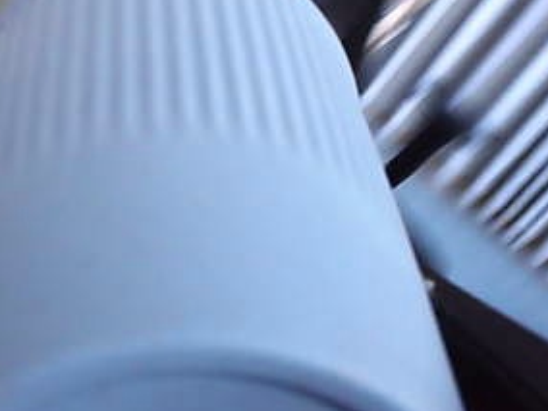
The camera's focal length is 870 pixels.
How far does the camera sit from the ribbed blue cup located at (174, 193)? Roughly 8.5 centimeters.
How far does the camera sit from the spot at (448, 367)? Roughly 9.6 centimeters.
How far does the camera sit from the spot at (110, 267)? Roughly 7.8 centimeters.
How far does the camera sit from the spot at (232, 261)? Roughly 8.0 centimeters.
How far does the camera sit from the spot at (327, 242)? Roughly 8.8 centimeters.
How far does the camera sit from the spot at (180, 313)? Roughly 7.5 centimeters.
